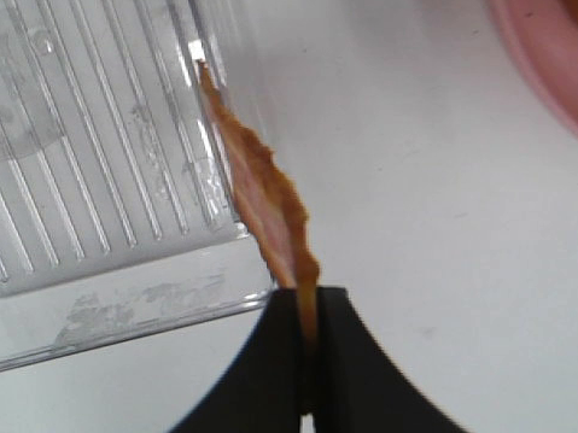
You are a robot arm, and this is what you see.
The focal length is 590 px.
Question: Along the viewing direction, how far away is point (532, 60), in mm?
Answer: 204

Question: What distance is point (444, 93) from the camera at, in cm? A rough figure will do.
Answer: 22

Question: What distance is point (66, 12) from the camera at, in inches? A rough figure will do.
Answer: 9

